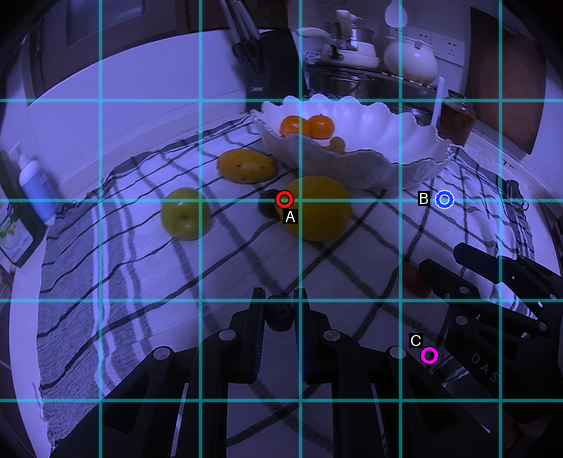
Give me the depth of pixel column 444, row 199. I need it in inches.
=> 9.1 inches
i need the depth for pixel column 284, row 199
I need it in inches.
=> 6.8 inches
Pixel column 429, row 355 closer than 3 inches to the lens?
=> No
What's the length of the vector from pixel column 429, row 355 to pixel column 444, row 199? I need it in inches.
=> 8.5 inches
